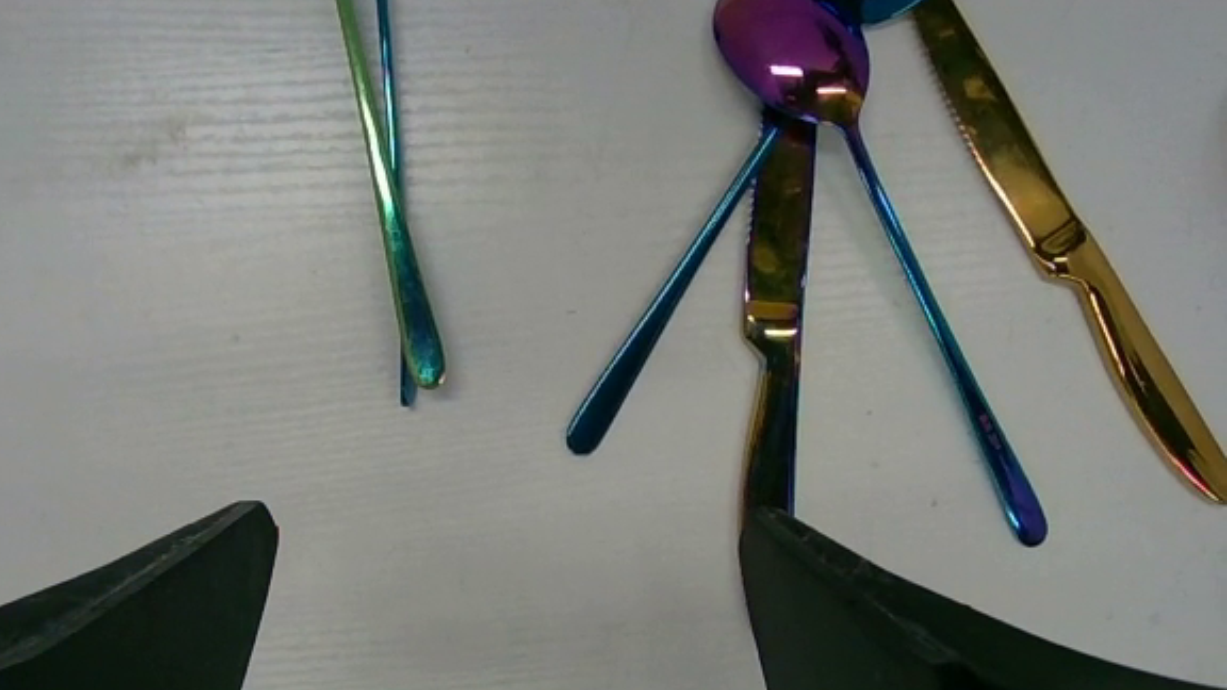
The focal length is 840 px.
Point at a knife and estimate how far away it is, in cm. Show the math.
Location: (1064, 245)
Edge pixels: (1040, 270), (1093, 238)
Size in the image = sqrt((1093 - 1040)^2 + (270 - 238)^2) = 62 px
Physical size: about 2.0 cm
Depth = focal length * physical size / size in the image = 840 * 2.0 / 62 = 27.1 cm
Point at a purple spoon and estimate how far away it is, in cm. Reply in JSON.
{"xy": [784, 41], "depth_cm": 24.0}
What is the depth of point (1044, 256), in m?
0.268
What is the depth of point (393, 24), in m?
0.246
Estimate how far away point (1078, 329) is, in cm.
27.3
